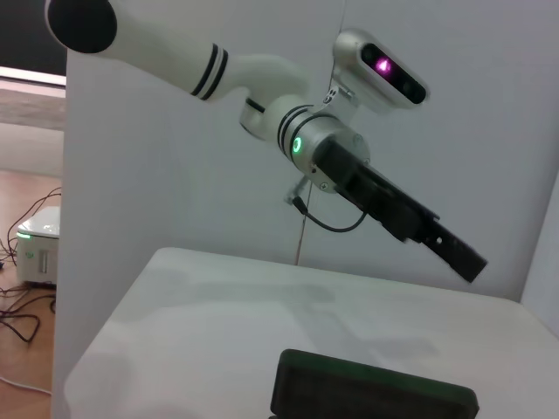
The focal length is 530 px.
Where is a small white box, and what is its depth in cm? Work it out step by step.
Location: (39, 231)
Edges: (37, 212), (37, 282)
Size in pixels = 282 − 212 = 70 px
Physical size ≈ 31.3 cm
Depth = focal length × physical size ÷ size in pixels = 530 × 31.3 ÷ 70 = 237.0 cm
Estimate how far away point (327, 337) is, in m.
0.649
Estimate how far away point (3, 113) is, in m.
4.638
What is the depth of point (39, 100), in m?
4.983
